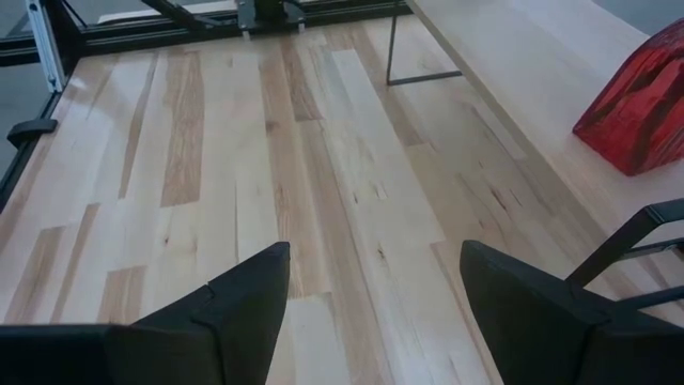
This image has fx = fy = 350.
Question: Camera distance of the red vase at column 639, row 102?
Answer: About 21.1 cm.

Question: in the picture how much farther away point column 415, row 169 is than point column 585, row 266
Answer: About 21.6 cm.

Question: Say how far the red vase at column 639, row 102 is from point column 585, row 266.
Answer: About 10.7 cm.

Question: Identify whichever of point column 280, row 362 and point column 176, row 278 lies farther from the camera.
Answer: Point column 176, row 278.

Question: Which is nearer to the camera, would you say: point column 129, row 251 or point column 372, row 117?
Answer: Point column 129, row 251.

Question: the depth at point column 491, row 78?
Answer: About 30.2 cm.

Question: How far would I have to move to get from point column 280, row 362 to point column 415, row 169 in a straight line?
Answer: About 26.6 cm.

